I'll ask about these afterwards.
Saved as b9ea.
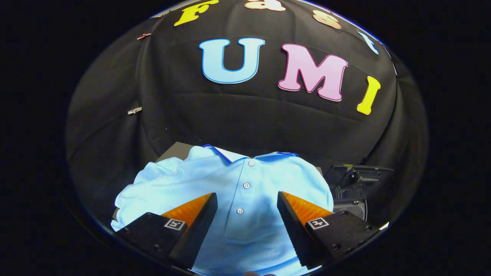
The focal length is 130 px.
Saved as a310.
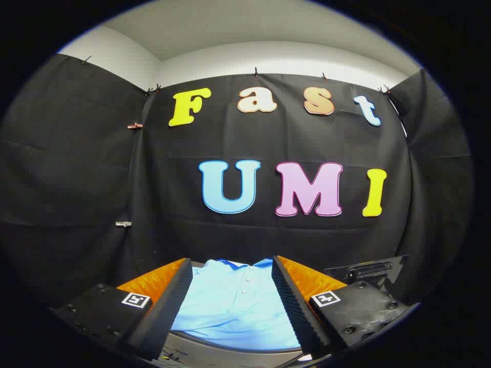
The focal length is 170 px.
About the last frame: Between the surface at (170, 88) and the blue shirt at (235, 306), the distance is 1473 millimetres.
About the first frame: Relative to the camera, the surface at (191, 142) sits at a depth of 825 millimetres.
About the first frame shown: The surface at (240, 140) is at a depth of 779 millimetres.
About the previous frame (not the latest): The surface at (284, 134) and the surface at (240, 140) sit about 275 millimetres from each other.
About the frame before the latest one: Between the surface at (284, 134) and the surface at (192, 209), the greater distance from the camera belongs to the surface at (284, 134).
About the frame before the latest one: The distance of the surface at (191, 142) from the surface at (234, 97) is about 479 millimetres.
